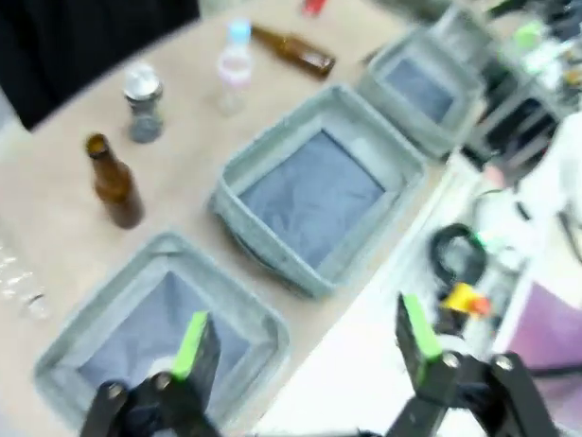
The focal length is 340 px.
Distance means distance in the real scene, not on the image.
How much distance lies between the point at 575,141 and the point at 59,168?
93.8 centimetres

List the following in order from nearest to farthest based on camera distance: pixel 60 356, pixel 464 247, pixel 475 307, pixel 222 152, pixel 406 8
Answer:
pixel 60 356, pixel 222 152, pixel 475 307, pixel 464 247, pixel 406 8

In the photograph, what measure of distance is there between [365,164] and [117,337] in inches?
19.02

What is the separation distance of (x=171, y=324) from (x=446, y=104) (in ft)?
2.438

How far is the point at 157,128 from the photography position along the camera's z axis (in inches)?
20.13

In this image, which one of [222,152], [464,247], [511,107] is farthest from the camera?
[511,107]

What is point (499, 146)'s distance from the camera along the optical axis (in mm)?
1951

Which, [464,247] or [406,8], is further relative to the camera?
[406,8]

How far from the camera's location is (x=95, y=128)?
0.511 m

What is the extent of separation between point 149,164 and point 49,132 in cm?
21.0

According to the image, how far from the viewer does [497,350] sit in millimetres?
646

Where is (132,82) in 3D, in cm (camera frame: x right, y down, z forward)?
(-21.8, -18.7, 41.1)

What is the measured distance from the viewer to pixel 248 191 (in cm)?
52.5

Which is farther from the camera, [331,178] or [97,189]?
[331,178]

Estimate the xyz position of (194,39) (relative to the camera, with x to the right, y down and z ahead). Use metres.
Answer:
(-0.201, -0.375, 0.631)

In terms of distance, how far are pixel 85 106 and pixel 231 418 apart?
0.557 m

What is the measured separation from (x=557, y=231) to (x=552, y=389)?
0.459 meters

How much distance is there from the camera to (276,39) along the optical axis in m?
0.627

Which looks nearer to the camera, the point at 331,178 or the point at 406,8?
the point at 331,178

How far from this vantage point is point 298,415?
1.843ft

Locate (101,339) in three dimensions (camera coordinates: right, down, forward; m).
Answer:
(-0.258, 0.163, 0.397)

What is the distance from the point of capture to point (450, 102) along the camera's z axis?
2.439ft

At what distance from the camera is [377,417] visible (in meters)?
0.579
